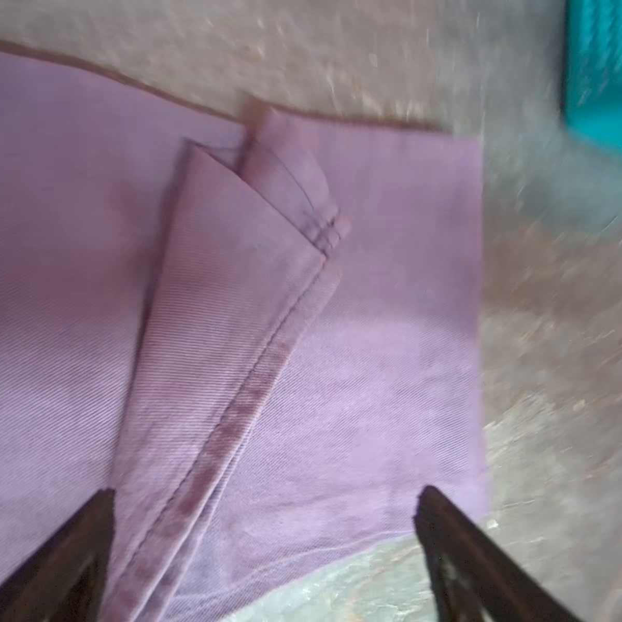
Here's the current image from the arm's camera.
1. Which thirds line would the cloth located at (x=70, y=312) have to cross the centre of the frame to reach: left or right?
right
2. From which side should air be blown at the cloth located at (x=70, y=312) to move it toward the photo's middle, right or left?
left
